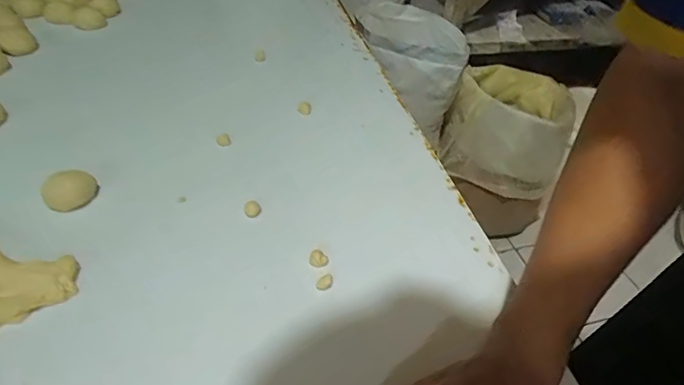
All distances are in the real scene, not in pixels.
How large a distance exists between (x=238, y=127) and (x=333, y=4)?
0.336 meters

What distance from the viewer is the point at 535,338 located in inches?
13.20

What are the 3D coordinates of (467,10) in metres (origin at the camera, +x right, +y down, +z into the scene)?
(0.371, -0.541, 1.391)

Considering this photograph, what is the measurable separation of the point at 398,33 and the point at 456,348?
119.1 centimetres

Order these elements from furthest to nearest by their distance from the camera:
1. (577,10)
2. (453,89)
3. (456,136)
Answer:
(577,10)
(456,136)
(453,89)

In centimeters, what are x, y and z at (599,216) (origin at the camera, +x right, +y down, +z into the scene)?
(18.8, 1.8, 34.5)

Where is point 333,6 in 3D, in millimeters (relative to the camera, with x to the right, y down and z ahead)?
(-17, -403, 1016)

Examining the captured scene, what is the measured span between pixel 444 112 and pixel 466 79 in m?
0.112

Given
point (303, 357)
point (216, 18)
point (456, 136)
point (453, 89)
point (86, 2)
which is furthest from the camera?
point (456, 136)

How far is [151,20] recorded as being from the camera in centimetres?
101.1

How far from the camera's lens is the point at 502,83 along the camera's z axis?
5.070 feet

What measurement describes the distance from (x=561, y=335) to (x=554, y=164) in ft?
3.784

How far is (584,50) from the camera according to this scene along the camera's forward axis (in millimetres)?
1589

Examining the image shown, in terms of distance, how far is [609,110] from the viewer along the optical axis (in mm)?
359

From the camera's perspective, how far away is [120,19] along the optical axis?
2.962 ft

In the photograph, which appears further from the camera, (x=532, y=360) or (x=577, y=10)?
(x=577, y=10)

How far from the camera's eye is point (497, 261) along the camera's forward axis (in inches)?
19.48

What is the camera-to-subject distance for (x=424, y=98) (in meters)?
1.274

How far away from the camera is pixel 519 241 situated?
1.651 m

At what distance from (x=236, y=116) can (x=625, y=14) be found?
821 millimetres

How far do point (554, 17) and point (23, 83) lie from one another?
1.557 m

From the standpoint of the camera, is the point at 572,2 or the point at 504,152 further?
the point at 572,2
